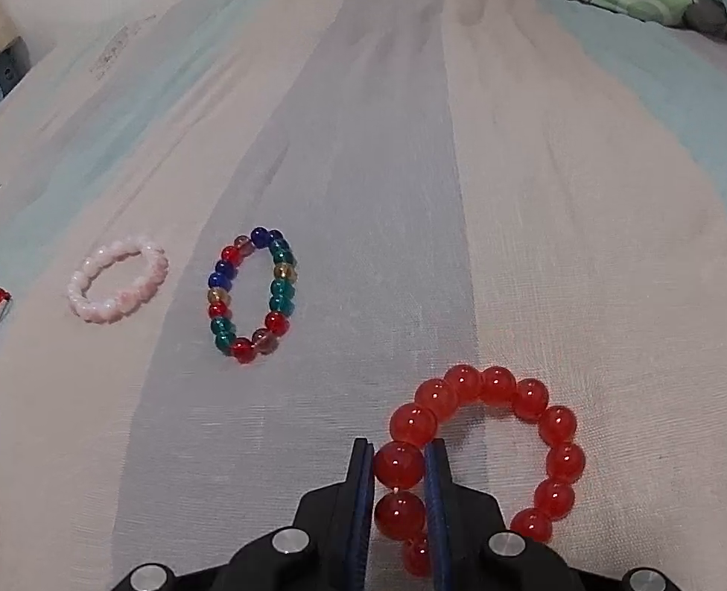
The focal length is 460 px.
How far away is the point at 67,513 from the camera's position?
0.160 metres

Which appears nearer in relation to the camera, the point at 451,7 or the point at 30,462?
the point at 30,462

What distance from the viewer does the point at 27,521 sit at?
160mm

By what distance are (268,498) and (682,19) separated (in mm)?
700

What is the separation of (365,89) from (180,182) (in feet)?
0.542

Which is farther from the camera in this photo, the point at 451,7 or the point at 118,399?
the point at 451,7

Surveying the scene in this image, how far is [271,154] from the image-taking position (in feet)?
1.011

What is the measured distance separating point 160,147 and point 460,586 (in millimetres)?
416

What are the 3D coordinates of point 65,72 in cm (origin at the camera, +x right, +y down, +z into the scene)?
(-69.9, -53.2, 81.0)

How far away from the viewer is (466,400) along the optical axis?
14.7 centimetres

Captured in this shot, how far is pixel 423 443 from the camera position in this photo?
0.120 m

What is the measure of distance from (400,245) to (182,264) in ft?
0.401

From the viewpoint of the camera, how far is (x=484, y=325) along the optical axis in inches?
7.06

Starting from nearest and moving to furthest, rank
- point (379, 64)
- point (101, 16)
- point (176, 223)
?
point (176, 223), point (379, 64), point (101, 16)

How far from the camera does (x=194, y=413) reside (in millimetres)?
181

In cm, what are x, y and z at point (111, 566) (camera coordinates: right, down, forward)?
(-10.6, 10.5, 14.2)

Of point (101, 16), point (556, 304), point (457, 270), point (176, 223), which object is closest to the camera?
point (556, 304)

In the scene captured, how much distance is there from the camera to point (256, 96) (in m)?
0.402

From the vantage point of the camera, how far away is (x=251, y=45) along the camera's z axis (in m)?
0.540

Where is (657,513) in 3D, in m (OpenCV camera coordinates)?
(0.097, 0.070, 0.116)

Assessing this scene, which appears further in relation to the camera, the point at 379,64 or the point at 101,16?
the point at 101,16

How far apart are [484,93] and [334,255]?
193 millimetres

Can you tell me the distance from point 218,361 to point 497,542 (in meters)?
0.155
